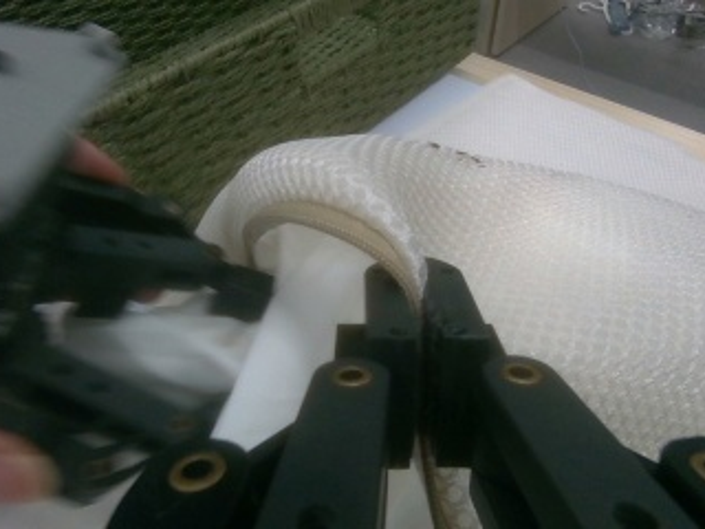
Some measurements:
<question>Of the two, the spot at pixel (93, 78) and the spot at pixel (212, 146), which is closest to the camera? Reply in plain English.</question>
<answer>Of the spot at pixel (93, 78) and the spot at pixel (212, 146), the one in front from the camera's view is the spot at pixel (93, 78).</answer>
<question>distance from camera to the spot at pixel (335, 179)? Reply in plain English.</question>
<answer>From where the picture was taken, the spot at pixel (335, 179) is about 0.119 m away.</answer>
<question>I need to know which is nearer the camera, the spot at pixel (364, 23) or the spot at pixel (113, 208). Reply in plain English.</question>
<answer>Comparing how far the spot at pixel (364, 23) and the spot at pixel (113, 208) are from the camera, the nearer is the spot at pixel (113, 208).</answer>
<question>Tell me the distance from the camera to the spot at pixel (476, 190). Reply in plain English.</question>
<answer>The distance between the lens and the spot at pixel (476, 190) is 0.187 m.</answer>
<question>Report the depth value at the spot at pixel (664, 382). Reply in plain English.</question>
<answer>The distance from the camera to the spot at pixel (664, 382) is 0.160 m.</answer>
<question>What's the 3D distance the spot at pixel (335, 179) to the spot at pixel (364, 23)? Reply in plain English.</question>
<answer>The straight-line distance between the spot at pixel (335, 179) and the spot at pixel (364, 23) is 0.273 m.</answer>
